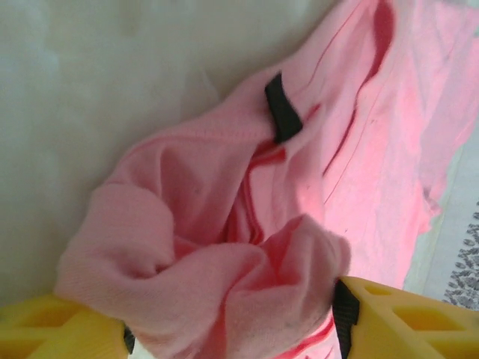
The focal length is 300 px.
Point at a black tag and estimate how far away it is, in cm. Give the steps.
Location: (288, 123)
Endpoints: (277, 75), (289, 138)
Span in the image = sqrt((289 - 277)^2 + (138 - 75)^2) = 64 px
Actual span ≈ 2.3 cm
Depth = focal length * actual span / span in the image = 300 * 2.3 / 64 = 10.8 cm
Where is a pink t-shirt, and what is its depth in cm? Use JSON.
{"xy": [232, 259], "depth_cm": 8.4}
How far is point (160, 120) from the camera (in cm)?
9.0
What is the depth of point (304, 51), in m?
0.119
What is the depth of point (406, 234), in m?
0.337
